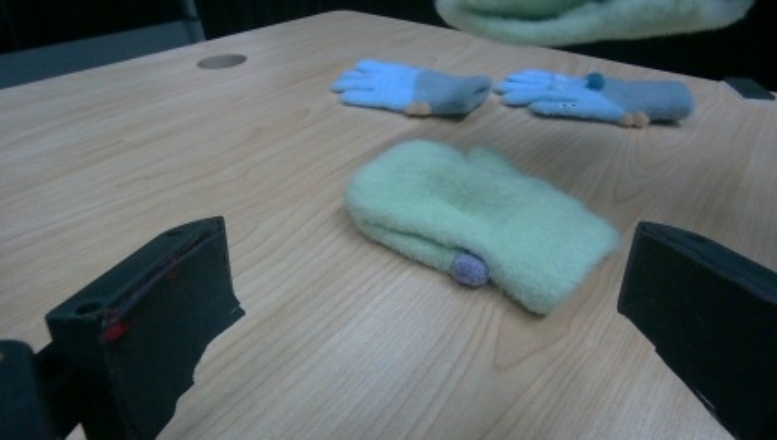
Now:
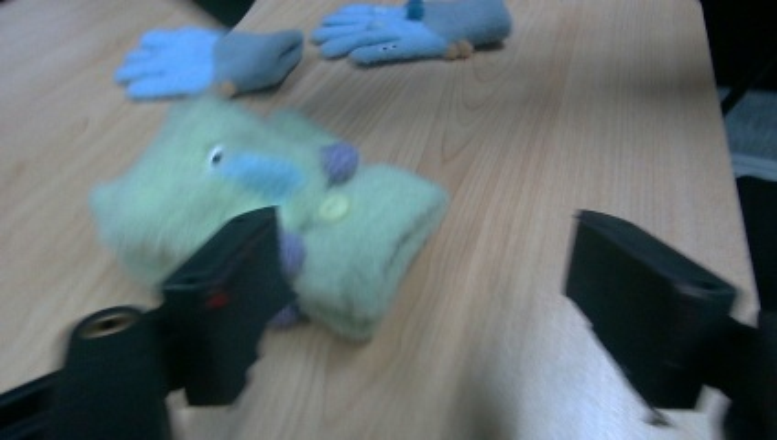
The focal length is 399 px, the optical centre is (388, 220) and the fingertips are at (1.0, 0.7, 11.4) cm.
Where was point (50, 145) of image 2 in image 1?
[279, 121]
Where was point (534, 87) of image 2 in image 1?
[712, 162]
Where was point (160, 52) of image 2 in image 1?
[370, 75]
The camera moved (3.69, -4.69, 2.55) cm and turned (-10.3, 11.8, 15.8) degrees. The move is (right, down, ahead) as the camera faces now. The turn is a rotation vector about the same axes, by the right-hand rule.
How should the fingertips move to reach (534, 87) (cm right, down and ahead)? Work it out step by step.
In image 1: (712, 162)
Lens distortion: small
With the camera's turn undone = (712, 162) rotated by (10.3, -11.8, -15.8) degrees = (574, 28)
Disparity in y = 28 - 87 = -59 px
Pixels from centre = 28 - 220 = -192 px
Depth = (focal length * move down - pixels from centre * move ahead) / disparity = (399 * (-4.69) - (-192) * 2.55) / (-59) = (-1871.31 - (-489.6)) / (-59) = -1381.71 / (-59) = 23.4 cm
Right of the camera = (x - centre x) * depth / focal length = (534 - 388) * 23.4 / 399 = 8.6 cm
Down from the camera = (y - centre y) * depth / focal length = (87 - 220) * 23.4 / 399 = -7.8 cm
From the fingertips = (right, down, depth) - fingertips = (8.6, -7.8, 23.4) - (1.0, 0.7, 11.4) = (7.6, -8.5, 12.0) cm
Between the fingers? no
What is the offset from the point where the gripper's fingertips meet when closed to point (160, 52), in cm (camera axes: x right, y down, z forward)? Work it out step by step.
In image 1: (370, 75)
Lens distortion: small
With the camera's turn undone = (370, 75) rotated by (10.3, -11.8, -15.8) degrees = (226, 3)
Disparity in x = 226 - 160 = 66 px
Pixels from centre = 226 - 388 = -162 px
Depth = (focal length * move right - pixels from centre * move ahead) / disparity = (399 * 3.69 - (-162) * 2.55) / 66 = (1472.31 - (-413.1)) / 66 = 1885.41 / 66 = 28.6 cm
Right of the camera ~ -16.6 cm
Down from the camera ~ -12.1 cm
From the fingertips = (right, down, depth) - fingertips = (-16.6, -12.1, 28.6) - (1.0, 0.7, 11.4) = (-17.6, -12.8, 17.2) cm
Between the fingers? no
